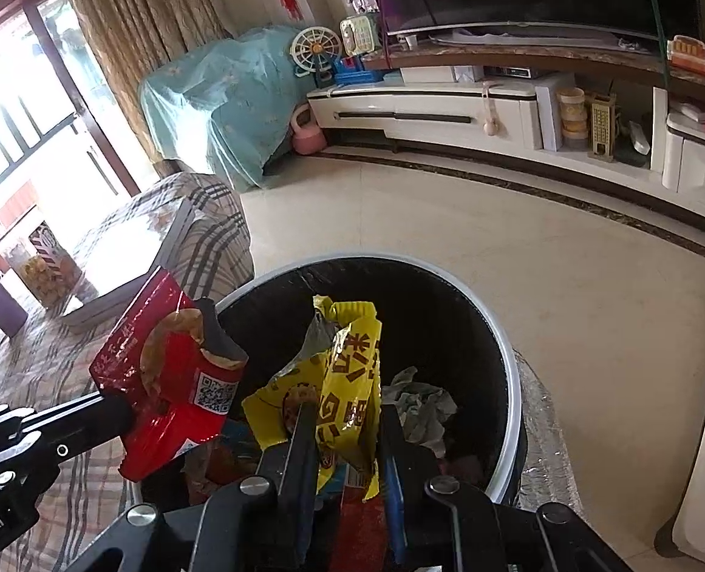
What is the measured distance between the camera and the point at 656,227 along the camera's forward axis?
31.26 inches

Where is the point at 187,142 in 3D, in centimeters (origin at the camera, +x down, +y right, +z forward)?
(-81.8, -90.2, 183.0)

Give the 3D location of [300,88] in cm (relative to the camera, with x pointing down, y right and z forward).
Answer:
(-99.5, -25.3, 167.8)

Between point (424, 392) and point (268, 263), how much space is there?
1.087 metres

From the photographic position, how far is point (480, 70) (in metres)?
1.076

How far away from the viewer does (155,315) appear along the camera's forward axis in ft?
0.471

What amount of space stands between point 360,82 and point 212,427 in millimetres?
1652

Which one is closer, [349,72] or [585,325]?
[585,325]

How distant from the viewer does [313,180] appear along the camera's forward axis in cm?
162.4

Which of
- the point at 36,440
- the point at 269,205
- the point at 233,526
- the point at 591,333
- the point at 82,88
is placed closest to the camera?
the point at 233,526

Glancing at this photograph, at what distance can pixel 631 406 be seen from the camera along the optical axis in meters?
0.526

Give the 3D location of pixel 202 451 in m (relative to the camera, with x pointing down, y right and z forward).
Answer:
(0.093, -0.086, 0.186)

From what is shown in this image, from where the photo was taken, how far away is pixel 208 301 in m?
0.156

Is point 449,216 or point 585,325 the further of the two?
point 449,216

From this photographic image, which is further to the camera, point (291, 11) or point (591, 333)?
point (291, 11)

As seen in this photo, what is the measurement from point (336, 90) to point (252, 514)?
1.768 metres

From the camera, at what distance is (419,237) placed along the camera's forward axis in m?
1.100

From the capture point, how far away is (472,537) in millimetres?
57

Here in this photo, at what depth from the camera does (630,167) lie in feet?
2.753

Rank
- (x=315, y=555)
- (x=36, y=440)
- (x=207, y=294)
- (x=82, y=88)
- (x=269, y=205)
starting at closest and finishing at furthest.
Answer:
(x=36, y=440) < (x=315, y=555) < (x=207, y=294) < (x=269, y=205) < (x=82, y=88)

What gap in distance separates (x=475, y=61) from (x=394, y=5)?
484mm

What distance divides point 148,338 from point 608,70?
1.130 meters

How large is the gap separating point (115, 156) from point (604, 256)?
2799mm
